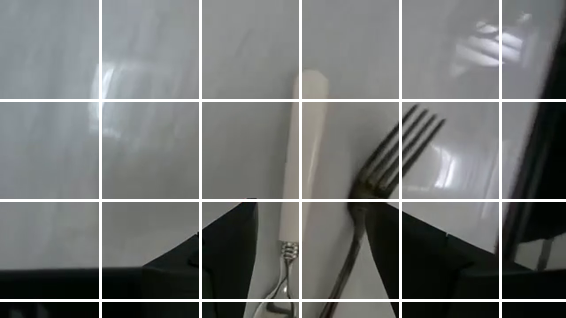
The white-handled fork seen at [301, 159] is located 0.060m from the end effector's fingertips.
